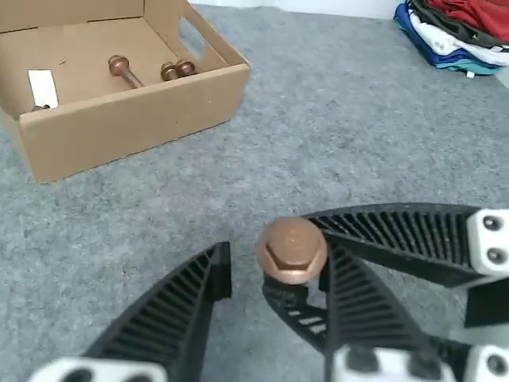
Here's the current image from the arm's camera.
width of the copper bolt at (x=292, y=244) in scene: 22 millimetres
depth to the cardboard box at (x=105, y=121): 260 millimetres
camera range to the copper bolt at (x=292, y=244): 114 millimetres
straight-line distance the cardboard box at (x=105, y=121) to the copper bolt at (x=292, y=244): 201 millimetres
